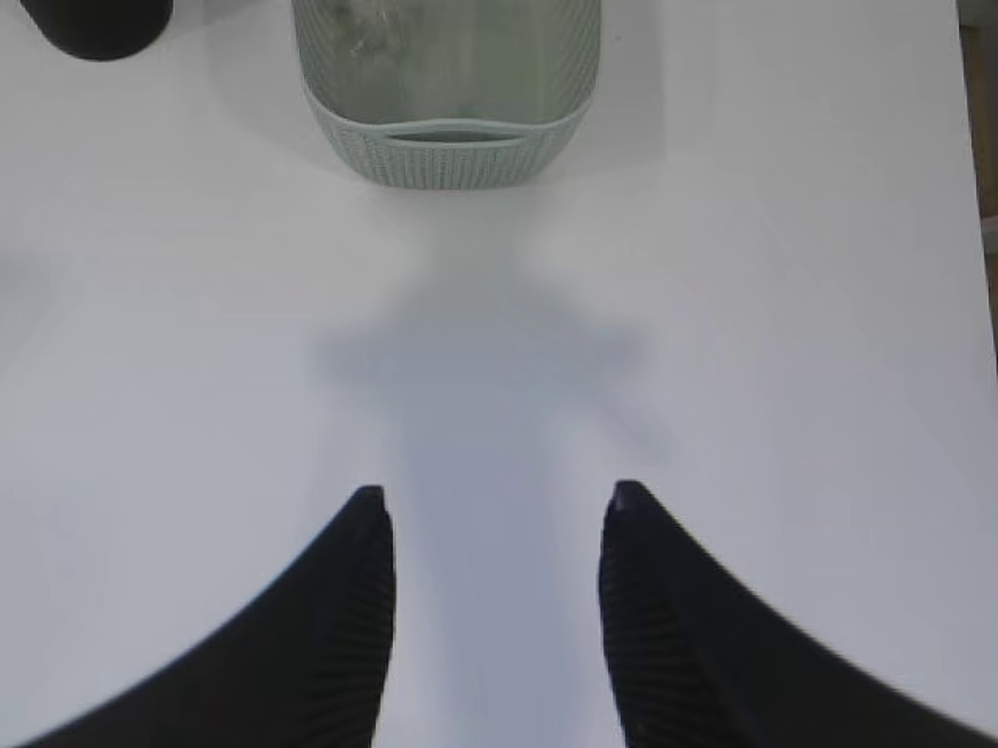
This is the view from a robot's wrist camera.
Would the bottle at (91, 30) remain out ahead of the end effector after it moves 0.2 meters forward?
Yes.
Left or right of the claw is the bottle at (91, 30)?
left
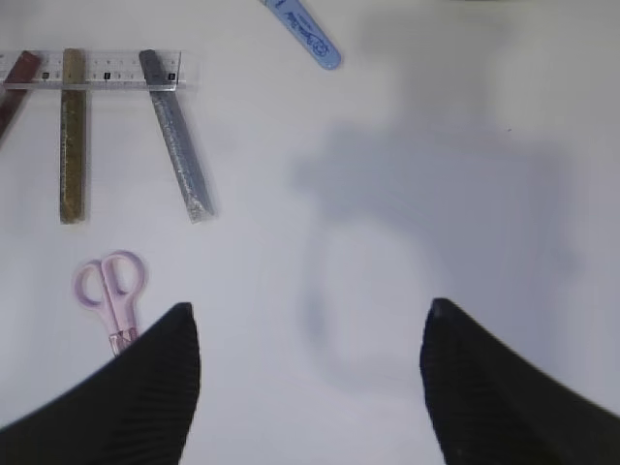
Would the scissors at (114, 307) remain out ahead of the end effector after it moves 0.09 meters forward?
Yes.
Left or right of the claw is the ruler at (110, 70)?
left
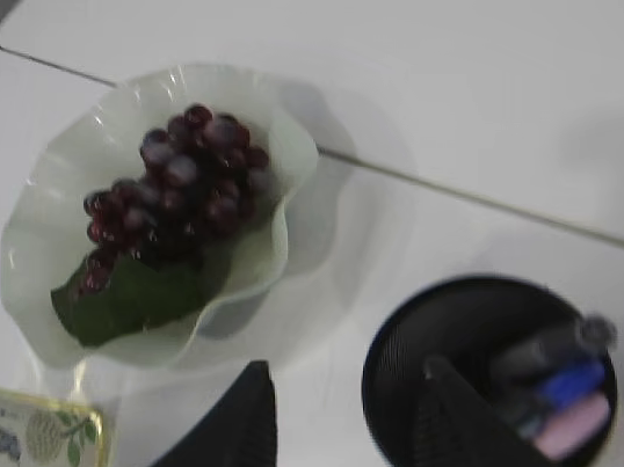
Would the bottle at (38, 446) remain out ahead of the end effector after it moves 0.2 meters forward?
No.
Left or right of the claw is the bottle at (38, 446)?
left
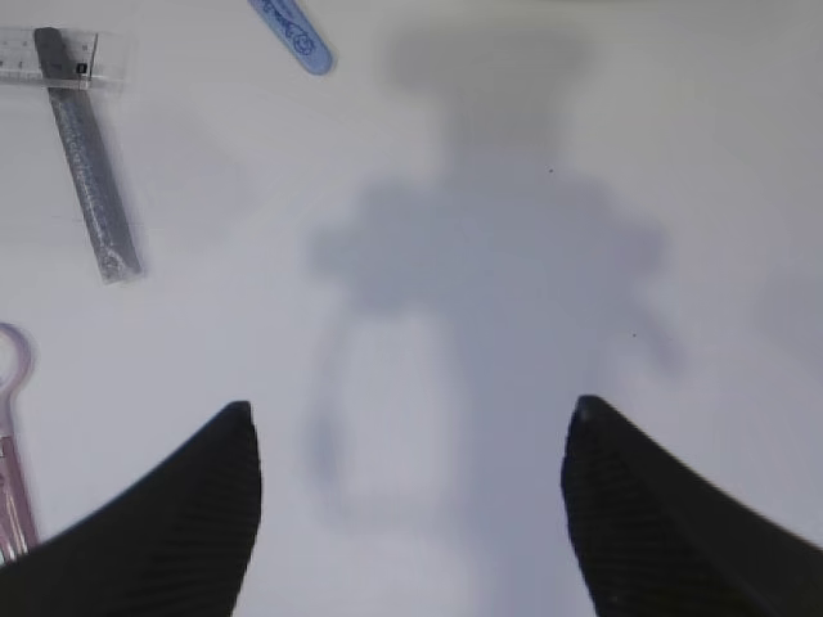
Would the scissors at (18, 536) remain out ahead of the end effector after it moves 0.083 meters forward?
Yes.
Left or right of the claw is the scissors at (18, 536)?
left
